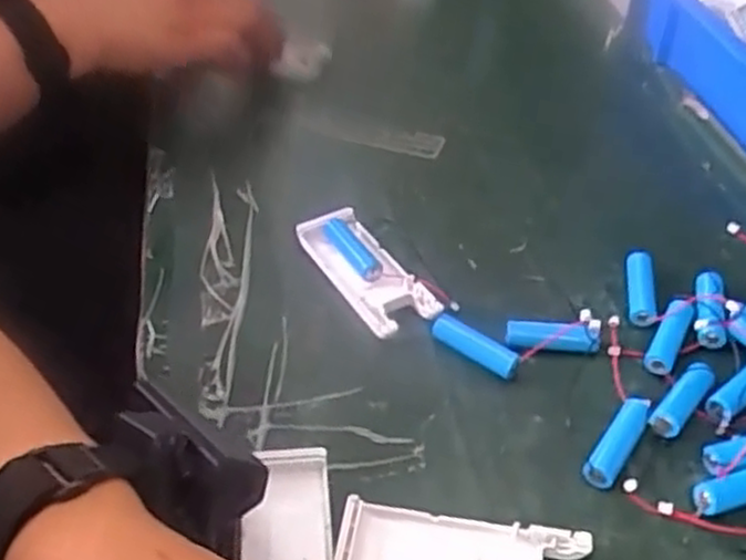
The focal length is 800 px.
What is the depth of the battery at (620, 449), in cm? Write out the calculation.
Opposite edges: (644, 398), (593, 487)
Physical size ≈ 4.9 cm
Apparent size = √((644 - 593)² + (487 - 398)²) = 103 px
Distance = focal length × physical size / apparent size = 800 × 4.9 / 103 = 38.1 cm
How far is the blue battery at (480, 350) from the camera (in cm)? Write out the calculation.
Opposite edges: (433, 321), (515, 369)
Physical size ≈ 5.1 cm
Apparent size = √((515 - 433)² + (369 - 321)²) = 95 px
Distance = focal length × physical size / apparent size = 800 × 5.1 / 95 = 42.9 cm
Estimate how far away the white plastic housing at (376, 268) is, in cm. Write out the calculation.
Opposite edges: (325, 214), (425, 319)
Physical size ≈ 8.6 cm
Apparent size = √((425 - 325)² + (319 - 214)²) = 145 px
Distance = focal length × physical size / apparent size = 800 × 8.6 / 145 = 47.4 cm
